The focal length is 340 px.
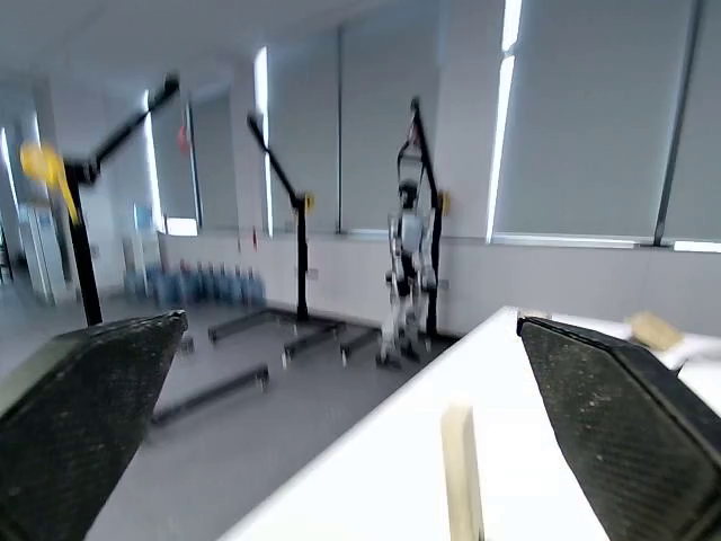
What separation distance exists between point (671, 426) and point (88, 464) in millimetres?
97

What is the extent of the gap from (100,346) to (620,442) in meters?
0.098

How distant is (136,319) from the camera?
79mm

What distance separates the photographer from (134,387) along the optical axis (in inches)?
2.92

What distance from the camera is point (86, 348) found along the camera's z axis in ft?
0.204

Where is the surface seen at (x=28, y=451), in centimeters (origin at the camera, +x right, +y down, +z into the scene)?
(-4.8, 2.3, 4.9)

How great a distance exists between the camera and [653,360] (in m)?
0.064

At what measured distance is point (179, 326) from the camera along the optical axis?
93 mm

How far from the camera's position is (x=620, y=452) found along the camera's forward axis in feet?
0.202

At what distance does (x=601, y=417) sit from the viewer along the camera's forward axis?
6.6 cm

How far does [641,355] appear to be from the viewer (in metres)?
0.065

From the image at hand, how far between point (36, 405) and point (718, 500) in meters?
0.099

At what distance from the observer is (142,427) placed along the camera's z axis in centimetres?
7.8

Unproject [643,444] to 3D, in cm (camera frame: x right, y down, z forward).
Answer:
(4.7, 2.5, 5.7)

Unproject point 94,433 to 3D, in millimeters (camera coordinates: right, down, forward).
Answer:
(-49, 25, 63)

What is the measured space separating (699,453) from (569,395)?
27 millimetres
